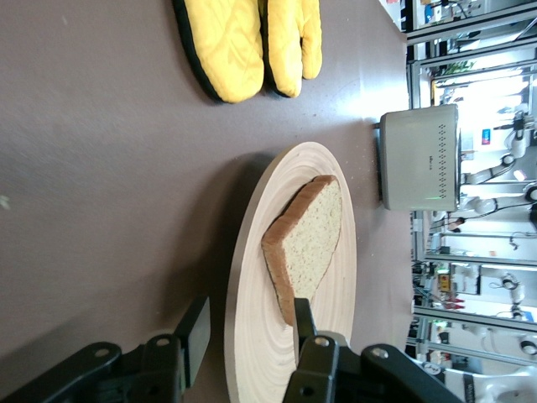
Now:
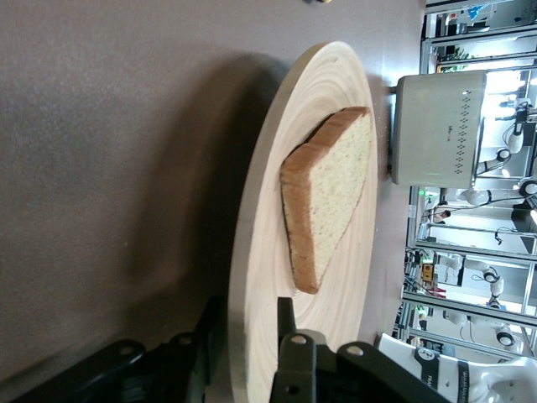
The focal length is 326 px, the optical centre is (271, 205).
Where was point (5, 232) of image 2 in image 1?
[94, 319]
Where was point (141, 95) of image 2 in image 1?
[161, 217]
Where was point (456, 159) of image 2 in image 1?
[440, 186]
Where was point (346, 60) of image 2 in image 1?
[308, 149]
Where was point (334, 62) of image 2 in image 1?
[297, 156]
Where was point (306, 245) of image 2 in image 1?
[288, 292]
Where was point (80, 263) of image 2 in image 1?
[132, 329]
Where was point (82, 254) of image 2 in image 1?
[133, 324]
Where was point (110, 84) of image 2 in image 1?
[143, 217]
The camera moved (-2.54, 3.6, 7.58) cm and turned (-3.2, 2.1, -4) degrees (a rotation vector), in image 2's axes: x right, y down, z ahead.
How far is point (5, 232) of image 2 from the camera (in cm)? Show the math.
Match in image 1: (94, 319)
Lens distortion: small
Corrected for the turn = (94, 319) rotated by (3.2, -2.1, 4) degrees = (74, 288)
Parallax in x = 74 - 5 = 69 px
Pixels from centre = 74 - 271 = -197 px
Depth = (focal length * move right - pixels from centre * move ahead) / parallax = (326 * (-2.54) - (-197) * 7.58) / 69 = (-828.04 - (-1493.26)) / 69 = 665.22 / 69 = 9.6 cm
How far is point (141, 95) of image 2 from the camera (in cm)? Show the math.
Match in image 1: (161, 217)
Lens distortion: small
Corrected for the turn = (161, 217) rotated by (3.2, -2.1, 4) degrees = (148, 191)
Parallax in y = 191 - 95 = 96 px
Pixels from centre = 191 - 205 = -14 px
Depth = (focal length * move down - pixels from centre * move ahead) / parallax = (326 * 3.6 - (-14) * 7.58) / 96 = (1173.6 - (-106.12)) / 96 = 1279.72 / 96 = 13.3 cm
